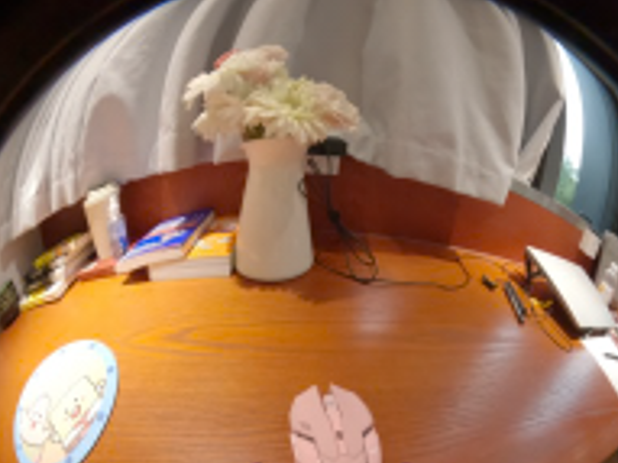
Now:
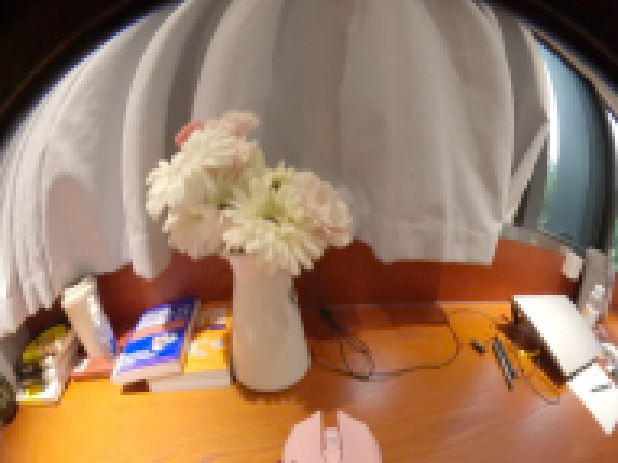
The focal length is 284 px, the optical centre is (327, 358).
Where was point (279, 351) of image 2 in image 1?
[282, 238]
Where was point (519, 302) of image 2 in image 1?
[532, 251]
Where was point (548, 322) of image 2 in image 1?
[562, 277]
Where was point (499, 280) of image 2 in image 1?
[514, 236]
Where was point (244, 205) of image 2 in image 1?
[265, 96]
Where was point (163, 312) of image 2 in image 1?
[177, 219]
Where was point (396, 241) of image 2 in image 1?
[406, 158]
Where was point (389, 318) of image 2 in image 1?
[400, 248]
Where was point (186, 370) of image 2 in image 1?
[188, 257]
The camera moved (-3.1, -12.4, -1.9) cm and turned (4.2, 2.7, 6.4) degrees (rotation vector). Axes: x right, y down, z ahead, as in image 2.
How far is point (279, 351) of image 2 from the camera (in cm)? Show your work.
Same point in image 1: (282, 238)
Lens distortion: too large to triangulate
Depth by eye ≈ 40.4 cm
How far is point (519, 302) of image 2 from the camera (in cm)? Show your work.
Same point in image 1: (532, 251)
Lens distortion: too large to triangulate
Depth by eye ≈ 54.1 cm
